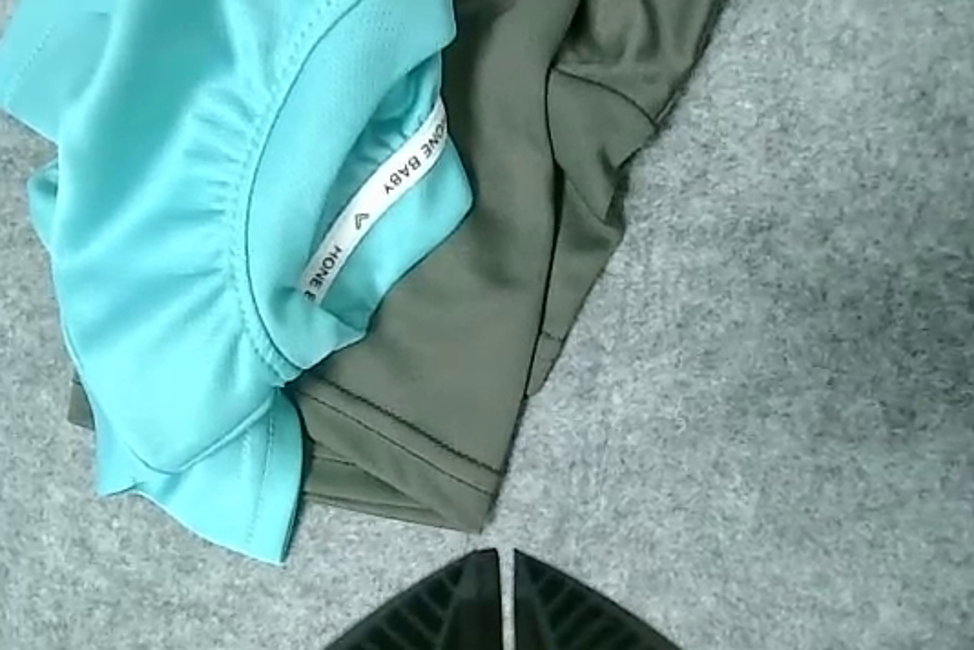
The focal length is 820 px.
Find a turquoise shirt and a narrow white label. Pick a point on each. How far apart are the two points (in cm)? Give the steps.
Turquoise shirt: at (188, 232), depth ~ 21.0 cm
Narrow white label: at (373, 198), depth ~ 22.3 cm
Gap across the image ~ 4.6 cm
Depth gap = 22.3 - 21.0 = 1.3 cm
Total distance = sqrt(gap across the image**2 + depth gap**2) = sqrt(4.6**2 + 1.3**2) = 4.8 cm
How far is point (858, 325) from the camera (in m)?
0.224
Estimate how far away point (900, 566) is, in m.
0.223
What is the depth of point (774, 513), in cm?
22.9
